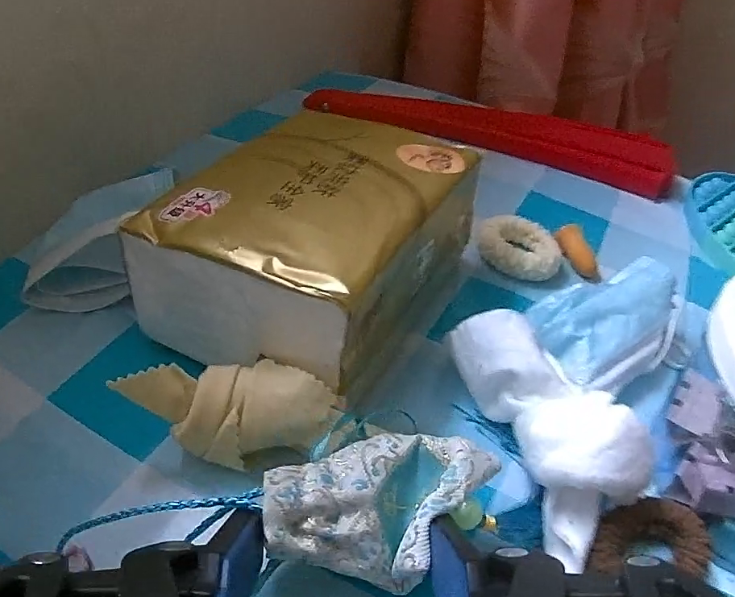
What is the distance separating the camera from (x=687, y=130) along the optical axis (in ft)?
3.28

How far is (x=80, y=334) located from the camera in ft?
0.80

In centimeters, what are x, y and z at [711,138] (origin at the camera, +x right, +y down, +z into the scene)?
(64.8, -32.5, 98.0)

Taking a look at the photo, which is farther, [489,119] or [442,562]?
[489,119]

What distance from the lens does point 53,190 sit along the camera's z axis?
1.023ft

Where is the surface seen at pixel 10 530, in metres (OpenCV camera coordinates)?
(-0.122, 0.075, 0.167)

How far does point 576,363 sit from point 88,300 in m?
0.21

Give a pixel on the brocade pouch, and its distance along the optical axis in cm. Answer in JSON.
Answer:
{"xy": [375, 505], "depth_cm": 13.7}

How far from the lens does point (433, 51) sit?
2.043 ft

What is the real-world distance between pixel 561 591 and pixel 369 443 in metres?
0.07

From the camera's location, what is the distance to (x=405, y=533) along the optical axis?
136 mm

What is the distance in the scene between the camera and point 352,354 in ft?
0.65

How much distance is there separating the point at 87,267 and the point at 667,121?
1083mm

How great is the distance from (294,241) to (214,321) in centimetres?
4.2

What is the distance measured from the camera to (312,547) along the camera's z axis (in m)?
0.13

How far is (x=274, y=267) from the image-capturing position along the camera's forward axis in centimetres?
18.9

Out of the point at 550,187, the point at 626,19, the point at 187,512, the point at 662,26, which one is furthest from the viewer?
the point at 662,26

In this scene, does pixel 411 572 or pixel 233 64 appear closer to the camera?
pixel 411 572
